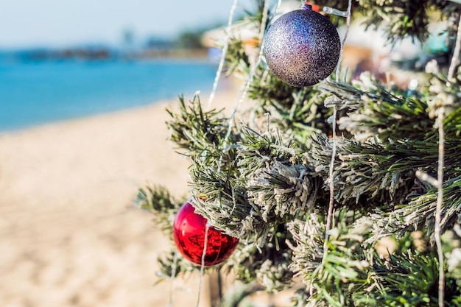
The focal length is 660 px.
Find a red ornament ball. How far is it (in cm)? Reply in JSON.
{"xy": [196, 238], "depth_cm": 63.5}
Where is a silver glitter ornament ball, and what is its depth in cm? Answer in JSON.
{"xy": [302, 47], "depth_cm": 55.9}
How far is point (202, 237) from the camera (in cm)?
63.2
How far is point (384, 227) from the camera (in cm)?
55.5
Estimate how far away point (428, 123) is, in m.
0.480
